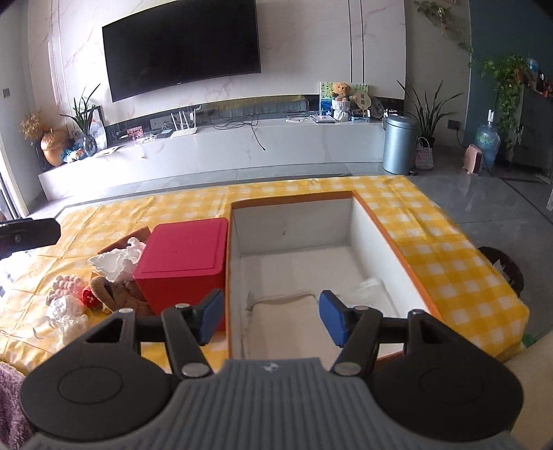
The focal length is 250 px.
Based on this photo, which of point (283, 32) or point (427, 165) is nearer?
point (283, 32)

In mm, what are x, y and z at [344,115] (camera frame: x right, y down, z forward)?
(540, -885, 1749)

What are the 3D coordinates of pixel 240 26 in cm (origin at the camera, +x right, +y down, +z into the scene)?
(-22.4, -143.0, 136.0)

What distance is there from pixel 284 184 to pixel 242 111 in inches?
57.17

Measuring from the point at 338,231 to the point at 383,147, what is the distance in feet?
5.435

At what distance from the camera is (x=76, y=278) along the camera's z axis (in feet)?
1.348

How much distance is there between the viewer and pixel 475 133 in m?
1.865

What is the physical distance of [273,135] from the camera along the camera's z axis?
5.713 feet

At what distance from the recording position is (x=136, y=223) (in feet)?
1.992

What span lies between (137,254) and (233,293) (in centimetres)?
15.6

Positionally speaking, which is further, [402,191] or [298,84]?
[298,84]

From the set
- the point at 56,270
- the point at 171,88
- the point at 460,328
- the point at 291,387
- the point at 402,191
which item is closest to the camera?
the point at 291,387

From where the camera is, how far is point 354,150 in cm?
181.4

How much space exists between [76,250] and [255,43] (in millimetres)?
1693

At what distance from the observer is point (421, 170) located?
5.678 feet

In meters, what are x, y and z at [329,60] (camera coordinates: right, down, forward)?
(0.428, -1.305, 1.612)

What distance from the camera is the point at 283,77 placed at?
1692mm

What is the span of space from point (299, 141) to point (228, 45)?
2.907ft

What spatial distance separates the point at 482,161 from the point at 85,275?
2.576 m

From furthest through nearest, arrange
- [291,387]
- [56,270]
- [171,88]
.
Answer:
[171,88] > [56,270] > [291,387]

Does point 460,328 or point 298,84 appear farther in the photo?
point 298,84

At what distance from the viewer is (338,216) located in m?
0.455

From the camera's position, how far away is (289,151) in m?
1.810
